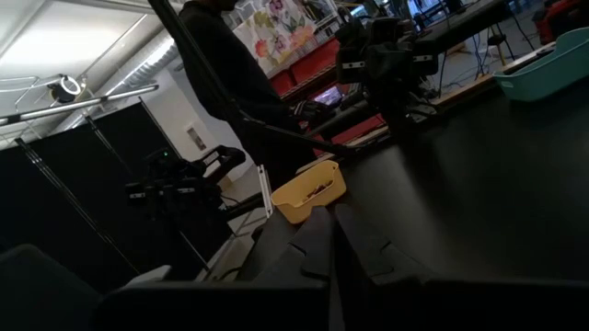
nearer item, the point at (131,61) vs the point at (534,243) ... point at (534,243)
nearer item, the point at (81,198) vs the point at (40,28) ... point at (81,198)
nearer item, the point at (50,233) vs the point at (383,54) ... point at (383,54)
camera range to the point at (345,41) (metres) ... 0.61
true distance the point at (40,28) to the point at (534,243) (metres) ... 4.10
